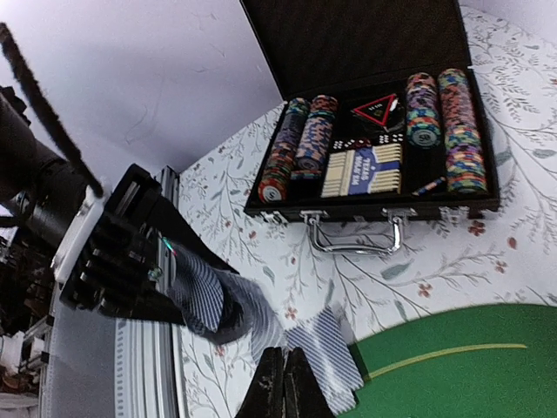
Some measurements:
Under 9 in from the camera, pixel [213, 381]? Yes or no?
No.
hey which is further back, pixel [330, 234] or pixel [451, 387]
pixel [330, 234]
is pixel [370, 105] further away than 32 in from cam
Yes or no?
No.
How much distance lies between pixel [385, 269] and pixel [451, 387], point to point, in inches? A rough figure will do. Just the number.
5
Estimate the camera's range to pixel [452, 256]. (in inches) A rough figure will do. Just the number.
10
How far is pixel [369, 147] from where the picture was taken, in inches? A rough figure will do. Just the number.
13
